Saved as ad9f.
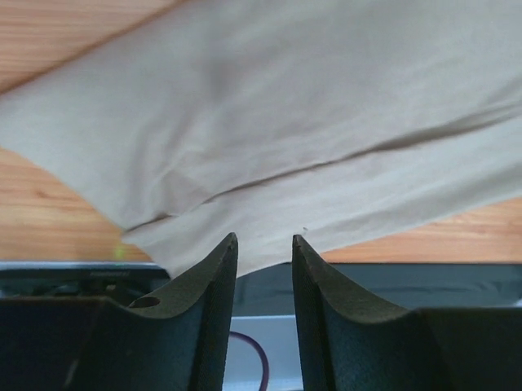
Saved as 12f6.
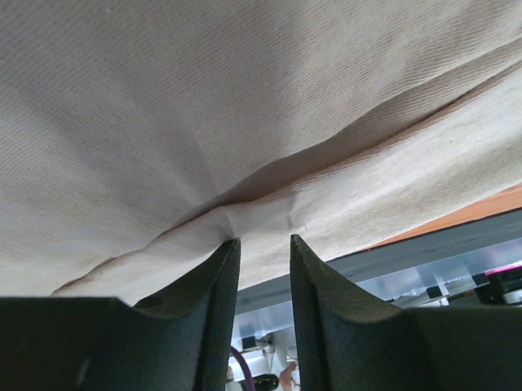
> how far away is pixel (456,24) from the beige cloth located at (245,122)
5.0 cm
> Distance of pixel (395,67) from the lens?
7.3 cm.
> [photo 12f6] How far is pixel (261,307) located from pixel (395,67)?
It's about 31.8 cm.
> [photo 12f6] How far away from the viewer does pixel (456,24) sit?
I'd say 6.6 cm.
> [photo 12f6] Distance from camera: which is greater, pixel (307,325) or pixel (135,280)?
Pixel (135,280), it's more distant.
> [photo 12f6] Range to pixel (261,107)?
Roughly 7.4 cm from the viewpoint.
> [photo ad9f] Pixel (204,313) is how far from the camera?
6.8 cm.
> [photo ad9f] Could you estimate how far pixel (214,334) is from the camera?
8.1 cm.
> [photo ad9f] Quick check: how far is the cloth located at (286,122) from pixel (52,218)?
My estimate is 19.0 cm.
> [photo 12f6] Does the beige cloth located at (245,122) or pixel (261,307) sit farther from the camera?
That's pixel (261,307).
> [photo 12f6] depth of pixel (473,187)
15.1 cm, roughly.
